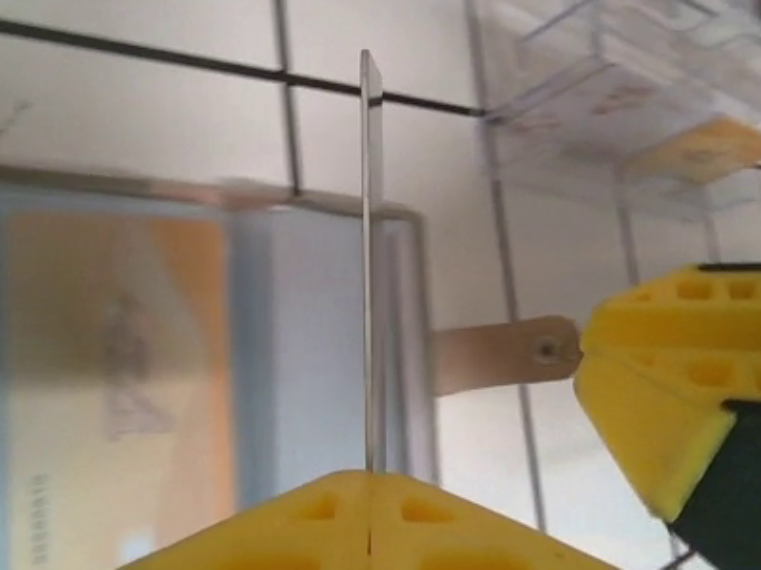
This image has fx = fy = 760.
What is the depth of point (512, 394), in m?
0.280
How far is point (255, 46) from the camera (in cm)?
22.4
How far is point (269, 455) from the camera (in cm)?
19.2
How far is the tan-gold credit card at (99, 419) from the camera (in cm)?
17.6
